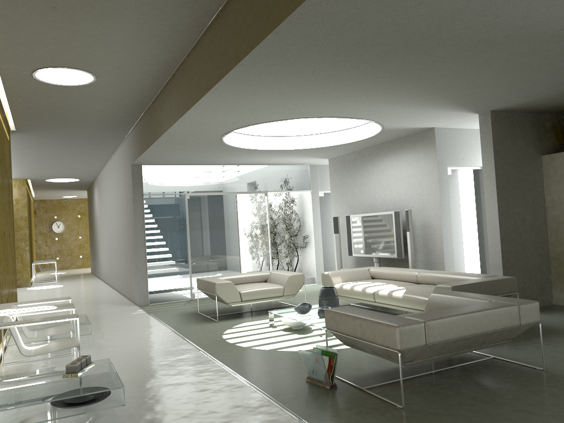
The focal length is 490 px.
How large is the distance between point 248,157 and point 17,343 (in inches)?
231

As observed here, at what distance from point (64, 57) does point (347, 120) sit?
14.2 feet

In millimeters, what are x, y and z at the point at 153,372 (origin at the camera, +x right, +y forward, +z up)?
(-1233, 4703, -1546)

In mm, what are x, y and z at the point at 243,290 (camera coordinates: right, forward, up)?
(-573, 7317, -1184)

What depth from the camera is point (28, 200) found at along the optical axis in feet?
54.2

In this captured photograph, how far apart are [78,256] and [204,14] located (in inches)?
814

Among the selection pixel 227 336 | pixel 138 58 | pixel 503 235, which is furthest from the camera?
pixel 503 235

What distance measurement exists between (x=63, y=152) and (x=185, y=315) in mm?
5507

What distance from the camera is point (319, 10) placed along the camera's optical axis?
3175 millimetres

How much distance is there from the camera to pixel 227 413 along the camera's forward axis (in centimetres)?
350

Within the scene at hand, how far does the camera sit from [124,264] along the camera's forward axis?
426 inches

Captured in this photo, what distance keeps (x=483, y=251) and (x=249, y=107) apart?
478 cm

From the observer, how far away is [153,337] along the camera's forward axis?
6281mm

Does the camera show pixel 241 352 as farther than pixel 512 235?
No

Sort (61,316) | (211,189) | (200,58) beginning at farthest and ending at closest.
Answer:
(211,189) > (200,58) > (61,316)

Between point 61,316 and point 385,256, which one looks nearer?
point 61,316

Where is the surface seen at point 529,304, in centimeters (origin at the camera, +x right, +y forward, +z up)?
(201, 398, -76)

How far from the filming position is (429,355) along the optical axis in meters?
3.66

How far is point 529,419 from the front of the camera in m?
3.09

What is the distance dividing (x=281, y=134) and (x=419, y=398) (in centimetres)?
587

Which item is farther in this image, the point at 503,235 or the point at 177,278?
the point at 177,278

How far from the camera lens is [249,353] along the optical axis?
5.17m

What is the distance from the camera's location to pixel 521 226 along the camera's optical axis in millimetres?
6662
